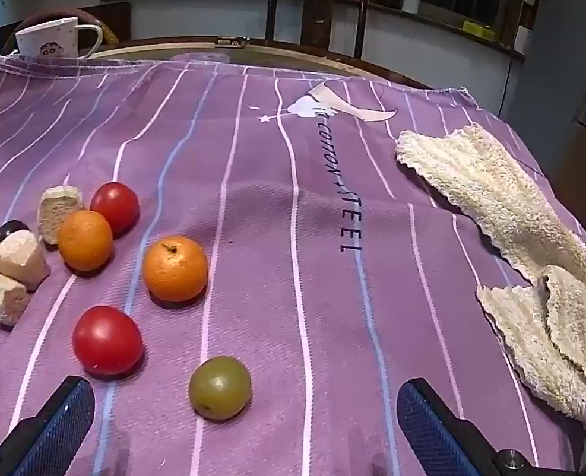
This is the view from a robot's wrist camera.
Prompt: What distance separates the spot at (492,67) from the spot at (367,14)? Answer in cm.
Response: 63.4 centimeters

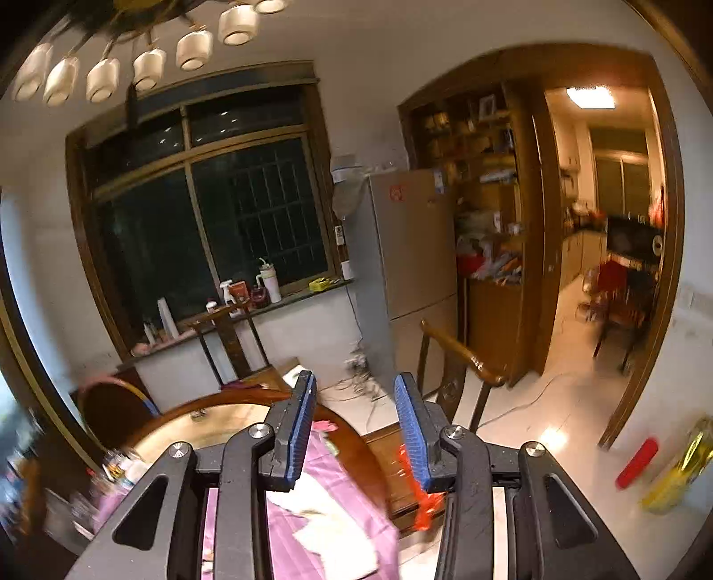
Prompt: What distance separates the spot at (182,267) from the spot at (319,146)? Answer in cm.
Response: 127.0 centimeters

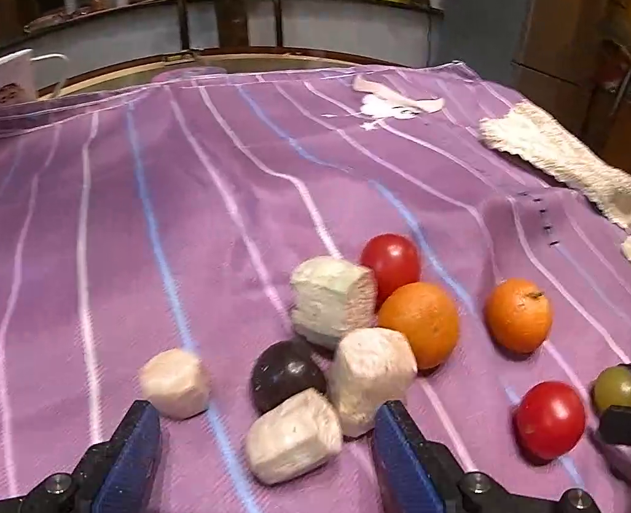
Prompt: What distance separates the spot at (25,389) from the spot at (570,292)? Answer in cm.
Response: 30.2 centimeters

